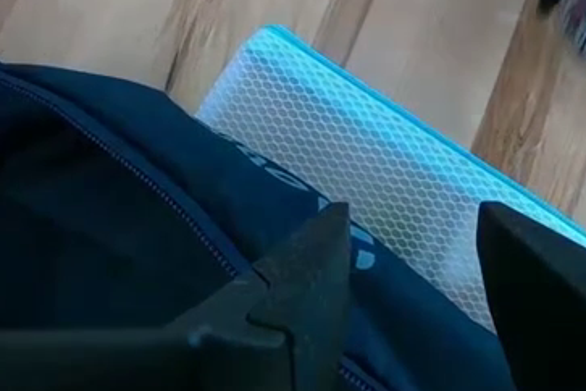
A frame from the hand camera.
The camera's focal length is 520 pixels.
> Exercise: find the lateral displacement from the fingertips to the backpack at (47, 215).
left 0.144m
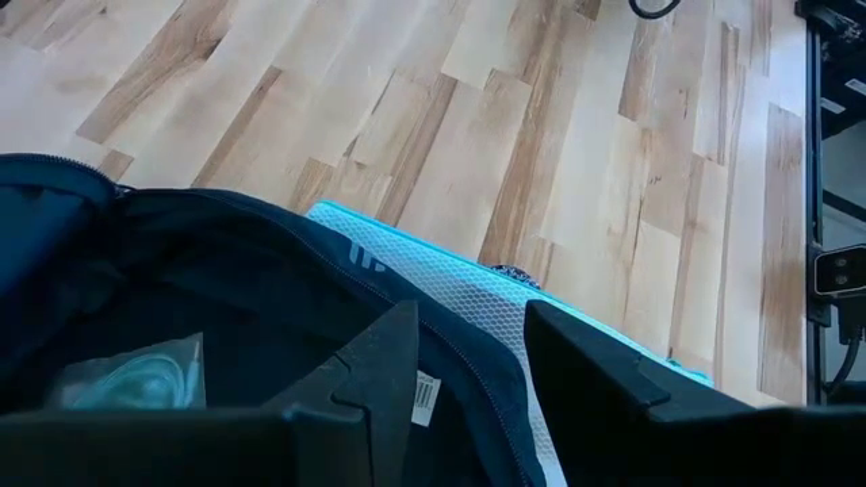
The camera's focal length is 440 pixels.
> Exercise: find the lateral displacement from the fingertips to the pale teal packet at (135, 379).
left 0.194m
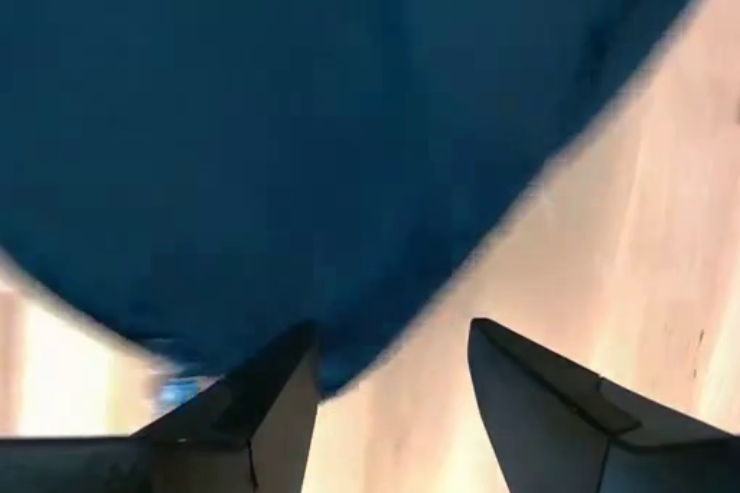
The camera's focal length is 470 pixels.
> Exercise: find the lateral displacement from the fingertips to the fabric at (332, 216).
left 0.021m
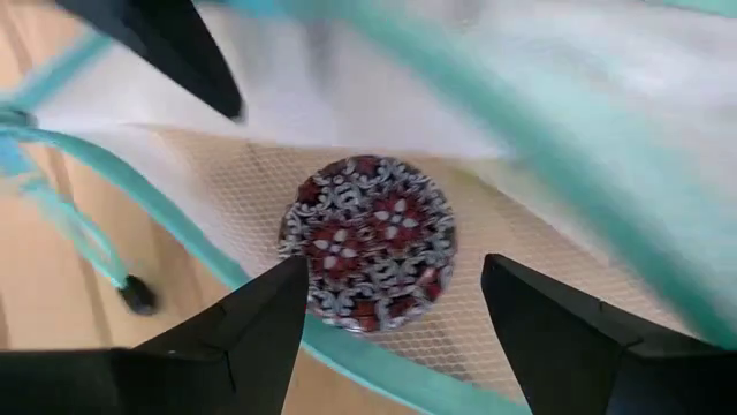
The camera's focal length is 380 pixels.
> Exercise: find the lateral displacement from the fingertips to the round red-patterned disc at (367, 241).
left 0.011m
